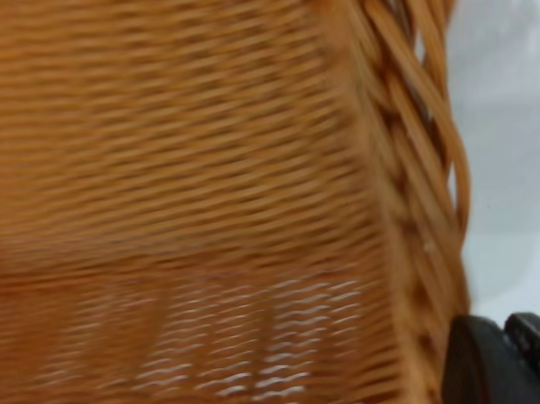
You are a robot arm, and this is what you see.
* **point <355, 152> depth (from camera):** 21.9 cm.
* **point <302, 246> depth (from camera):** 24.6 cm.
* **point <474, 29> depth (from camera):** 18.4 cm.
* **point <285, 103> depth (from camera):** 22.3 cm.
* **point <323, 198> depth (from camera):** 23.3 cm.
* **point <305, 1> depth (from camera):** 20.5 cm.
